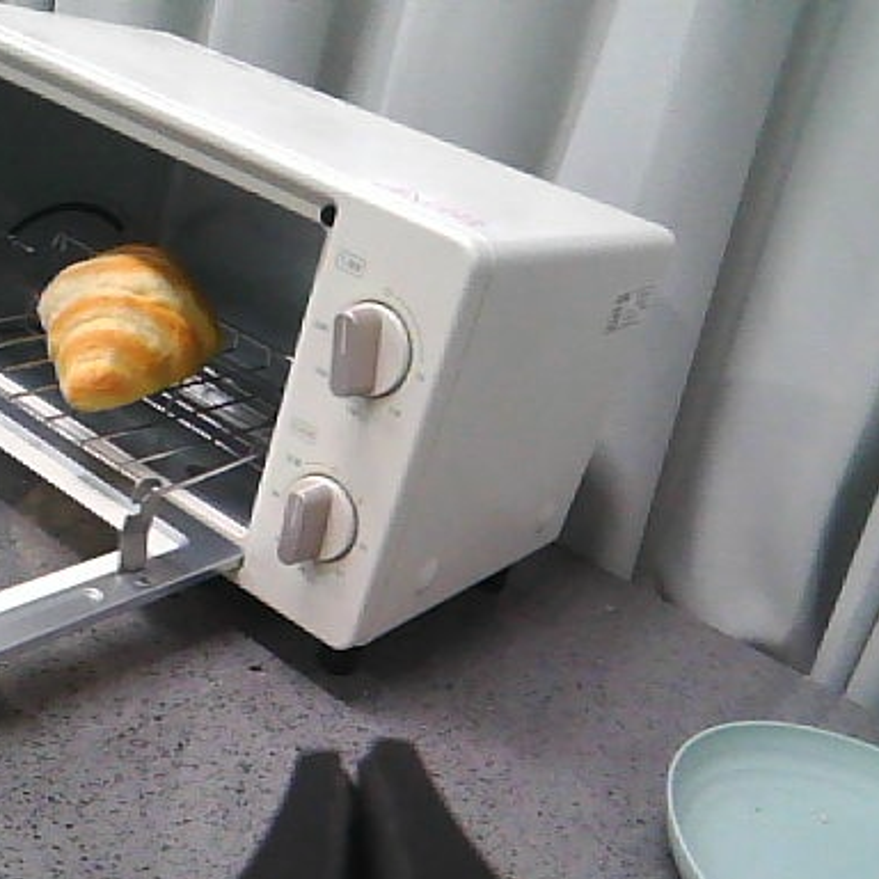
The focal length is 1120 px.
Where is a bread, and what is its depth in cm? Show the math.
Pixel: (127, 319)
Opposite edges: (49, 352), (200, 297)
Size in the image = √((200 - 49)² + (352 - 297)²) = 161 px
True size ≈ 7.4 cm
Distance from the camera = focal length × true size / size in the image = 1120 × 7.4 / 161 = 51.5 cm
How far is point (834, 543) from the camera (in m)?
0.648
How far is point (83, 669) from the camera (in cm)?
45.4
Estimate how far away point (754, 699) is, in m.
0.592
